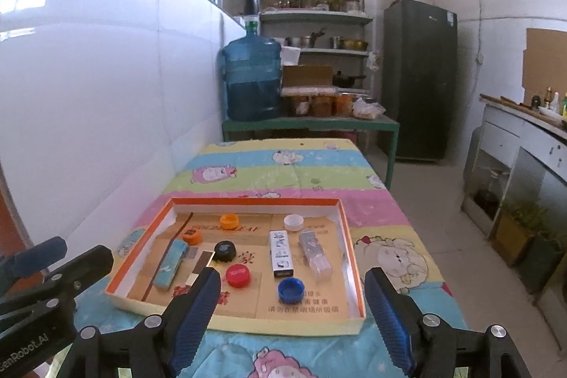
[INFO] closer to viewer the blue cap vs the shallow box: blue cap
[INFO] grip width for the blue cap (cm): 3.1
